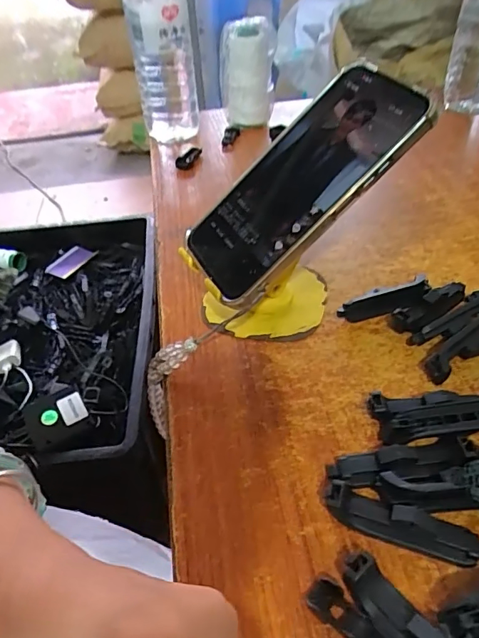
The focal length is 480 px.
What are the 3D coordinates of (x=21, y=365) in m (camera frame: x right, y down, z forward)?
(-0.357, 0.076, 0.777)

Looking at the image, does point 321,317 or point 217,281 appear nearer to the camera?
point 217,281

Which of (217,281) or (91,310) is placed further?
(91,310)

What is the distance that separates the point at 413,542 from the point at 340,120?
247 mm

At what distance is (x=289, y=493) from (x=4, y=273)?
84.3cm

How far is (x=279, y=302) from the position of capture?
1.154ft

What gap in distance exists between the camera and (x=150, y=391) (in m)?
0.324

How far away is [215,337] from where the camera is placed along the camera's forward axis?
13.24 inches

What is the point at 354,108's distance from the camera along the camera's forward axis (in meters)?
0.300

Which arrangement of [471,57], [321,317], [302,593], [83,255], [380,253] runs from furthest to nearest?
[83,255], [471,57], [380,253], [321,317], [302,593]

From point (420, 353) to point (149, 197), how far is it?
61.92 inches

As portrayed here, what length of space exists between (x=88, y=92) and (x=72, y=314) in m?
1.768

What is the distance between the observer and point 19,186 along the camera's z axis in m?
1.812

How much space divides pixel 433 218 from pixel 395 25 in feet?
2.479

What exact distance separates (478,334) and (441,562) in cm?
15.4

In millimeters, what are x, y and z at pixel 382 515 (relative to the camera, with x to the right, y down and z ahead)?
(69, 96, 230)

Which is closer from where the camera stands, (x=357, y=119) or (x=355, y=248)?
(x=357, y=119)

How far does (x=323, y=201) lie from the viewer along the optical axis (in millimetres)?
284

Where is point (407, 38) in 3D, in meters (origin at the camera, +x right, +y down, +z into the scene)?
(0.348, -0.583, 0.984)

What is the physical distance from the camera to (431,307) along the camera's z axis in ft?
1.090

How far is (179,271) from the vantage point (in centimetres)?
39.4

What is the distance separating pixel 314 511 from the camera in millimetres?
243

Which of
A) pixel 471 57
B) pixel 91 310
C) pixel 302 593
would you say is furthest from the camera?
pixel 91 310
